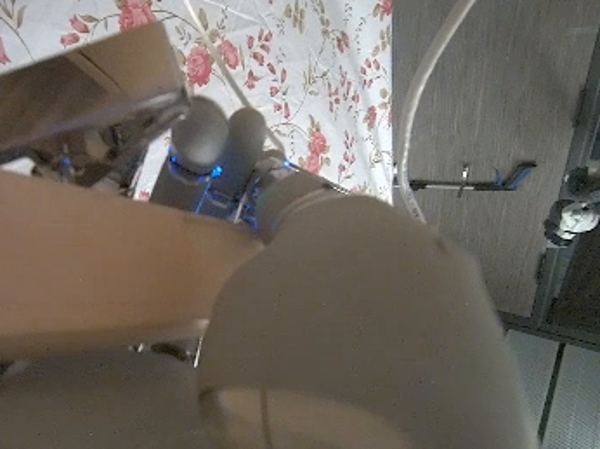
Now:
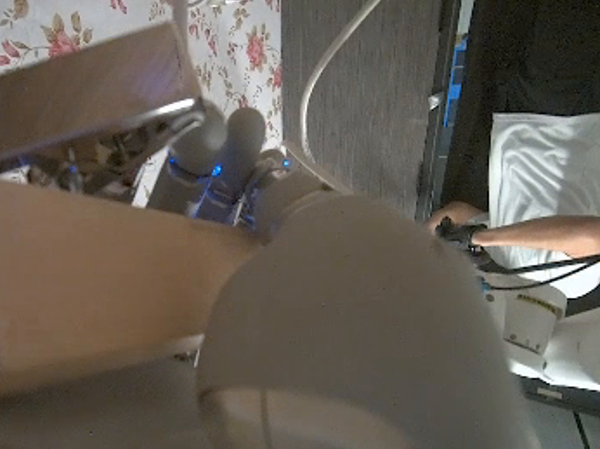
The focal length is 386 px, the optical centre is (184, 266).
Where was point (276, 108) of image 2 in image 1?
[385, 41]
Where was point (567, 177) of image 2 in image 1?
out of view
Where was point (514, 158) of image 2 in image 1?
out of view
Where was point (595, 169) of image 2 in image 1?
out of view
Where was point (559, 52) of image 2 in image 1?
out of view
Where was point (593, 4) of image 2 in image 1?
out of view
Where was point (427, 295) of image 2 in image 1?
on the gripper
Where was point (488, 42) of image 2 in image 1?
out of view
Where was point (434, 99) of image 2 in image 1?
out of view
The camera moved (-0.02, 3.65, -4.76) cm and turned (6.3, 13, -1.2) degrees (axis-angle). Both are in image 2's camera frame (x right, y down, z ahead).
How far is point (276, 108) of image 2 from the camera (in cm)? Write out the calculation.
In image 1: (385, 41)
Lens distortion: small, but non-square pixels can throw off triangulation
Depth by eye ≈ 106.2 cm
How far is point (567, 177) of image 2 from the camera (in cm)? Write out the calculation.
In image 1: out of view, so can't triangulate
Depth by eye ≈ 119.0 cm
